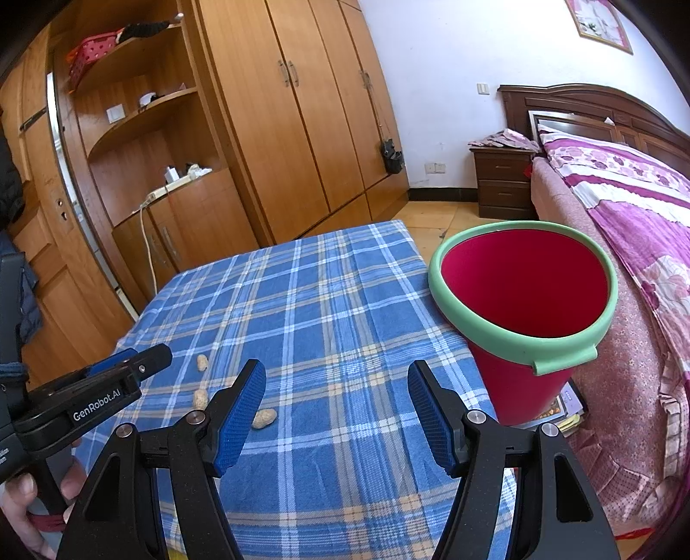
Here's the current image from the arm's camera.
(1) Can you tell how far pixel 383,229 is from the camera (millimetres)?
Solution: 493
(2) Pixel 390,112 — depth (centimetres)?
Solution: 172.3
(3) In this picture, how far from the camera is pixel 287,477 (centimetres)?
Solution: 16.6
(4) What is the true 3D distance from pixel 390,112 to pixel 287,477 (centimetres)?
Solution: 226.6
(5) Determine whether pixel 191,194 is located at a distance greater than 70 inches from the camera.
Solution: no
